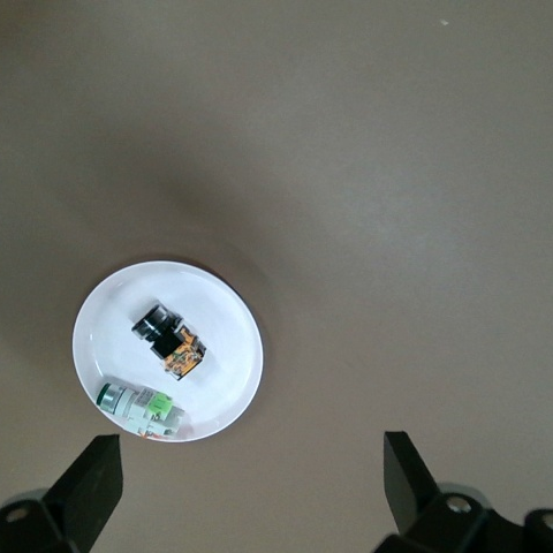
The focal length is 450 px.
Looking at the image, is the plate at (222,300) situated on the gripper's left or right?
Left
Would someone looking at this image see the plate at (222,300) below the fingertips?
No
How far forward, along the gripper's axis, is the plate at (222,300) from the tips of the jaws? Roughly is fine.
10 inches
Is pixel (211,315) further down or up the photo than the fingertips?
Up
